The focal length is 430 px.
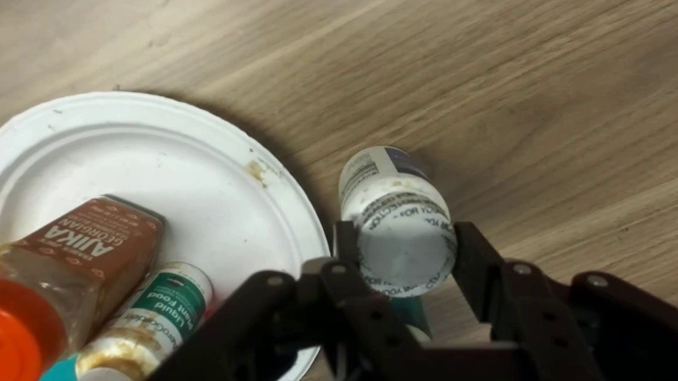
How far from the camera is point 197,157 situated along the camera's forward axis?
23.3cm

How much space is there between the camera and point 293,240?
0.237m

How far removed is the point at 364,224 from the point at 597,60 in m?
0.156

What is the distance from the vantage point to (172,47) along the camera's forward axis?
220mm

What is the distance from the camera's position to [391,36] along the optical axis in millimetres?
216

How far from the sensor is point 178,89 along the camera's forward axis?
227 millimetres

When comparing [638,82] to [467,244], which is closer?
[467,244]

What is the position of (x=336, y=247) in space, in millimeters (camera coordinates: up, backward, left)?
(-20, -147, 1)

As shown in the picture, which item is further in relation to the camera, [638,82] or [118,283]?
[638,82]

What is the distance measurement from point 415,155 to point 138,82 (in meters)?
0.154

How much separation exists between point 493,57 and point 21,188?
26.5 centimetres

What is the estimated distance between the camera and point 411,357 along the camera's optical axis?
8.3 cm

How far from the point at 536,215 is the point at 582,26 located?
0.331 ft

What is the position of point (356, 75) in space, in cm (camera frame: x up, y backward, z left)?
(6.0, -22.3, -0.9)

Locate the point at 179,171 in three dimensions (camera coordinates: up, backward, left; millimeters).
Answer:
(11, -239, 90)

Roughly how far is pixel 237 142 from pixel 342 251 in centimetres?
9.9

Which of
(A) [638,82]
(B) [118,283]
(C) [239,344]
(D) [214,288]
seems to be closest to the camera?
(C) [239,344]

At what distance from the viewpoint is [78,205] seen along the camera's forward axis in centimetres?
24.6

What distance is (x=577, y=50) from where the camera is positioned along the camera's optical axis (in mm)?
217

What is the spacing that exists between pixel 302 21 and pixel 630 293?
7.02 inches

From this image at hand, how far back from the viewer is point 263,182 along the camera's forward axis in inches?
8.70

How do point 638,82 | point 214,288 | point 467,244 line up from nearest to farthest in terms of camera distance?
point 467,244 → point 638,82 → point 214,288

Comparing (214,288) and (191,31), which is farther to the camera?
(214,288)
